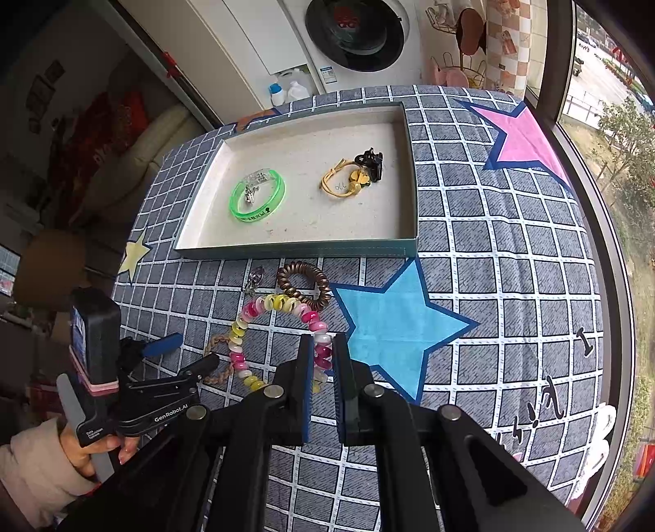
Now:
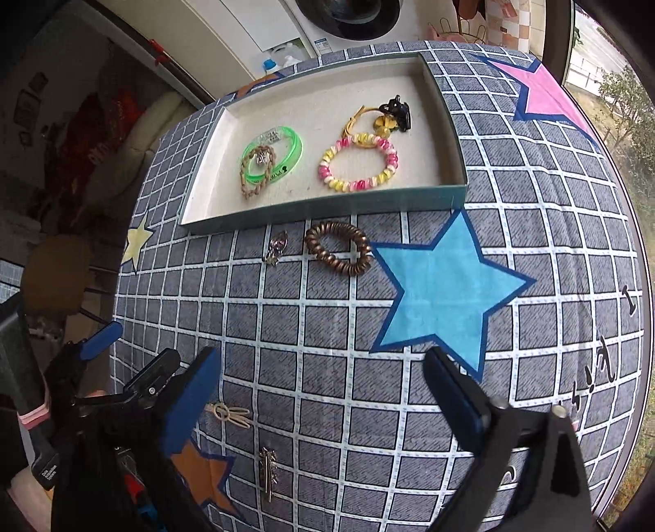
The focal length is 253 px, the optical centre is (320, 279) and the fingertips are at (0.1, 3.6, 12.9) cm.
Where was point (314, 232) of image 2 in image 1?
[285, 271]
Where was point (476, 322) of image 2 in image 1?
[417, 358]
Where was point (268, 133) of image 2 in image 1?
[257, 173]
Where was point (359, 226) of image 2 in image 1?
[324, 267]
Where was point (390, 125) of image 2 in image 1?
[362, 180]
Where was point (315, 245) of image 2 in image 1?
[284, 282]
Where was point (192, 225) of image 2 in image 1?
[185, 251]
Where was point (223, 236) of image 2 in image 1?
[211, 263]
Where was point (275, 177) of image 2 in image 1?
[259, 217]
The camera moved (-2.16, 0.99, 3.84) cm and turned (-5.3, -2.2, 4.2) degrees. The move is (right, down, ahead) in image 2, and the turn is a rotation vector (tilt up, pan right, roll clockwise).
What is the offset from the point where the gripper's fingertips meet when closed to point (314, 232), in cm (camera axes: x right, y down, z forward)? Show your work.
Match in image 1: (285, 271)
Lens distortion: small
Corrected for the turn = (285, 271) rotated by (5.3, 2.2, -4.2) degrees = (293, 250)
Parallax in x = 293 - 314 = -21 px
Pixels from centre = 293 - 320 = -27 px
Depth = (focal length * move right - pixels from centre * move ahead) / parallax = (253 * (-2.16) - (-27) * 3.84) / (-21) = (-546.48 - (-103.68)) / (-21) = -442.8 / (-21) = 21.1 cm
Right of the camera = (x - centre x) * depth / focal length = (314 - 320) * 21.1 / 253 = -0.5 cm
Down from the camera = (y - centre y) * depth / focal length = (232 - 279) * 21.1 / 253 = -3.9 cm
From the fingertips = (right, down, depth) - fingertips = (-0.5, -3.9, 21.1) - (0.1, 3.6, 12.9) = (-0.6, -7.5, 8.2) cm
Is that point where the fingertips would close? no
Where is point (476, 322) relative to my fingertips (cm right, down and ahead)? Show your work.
Match in image 1: (417, 358)
Lens distortion: too large to triangulate
Estimated depth ≈ 15.7 cm
Right of the camera ≈ 11.4 cm
Down from the camera ≈ 3.1 cm
From the fingertips = (right, down, depth) - fingertips = (11.4, 3.1, 15.7) - (0.1, 3.6, 12.9) = (11.3, -0.5, 2.8) cm
Is that point where the fingertips would close? no
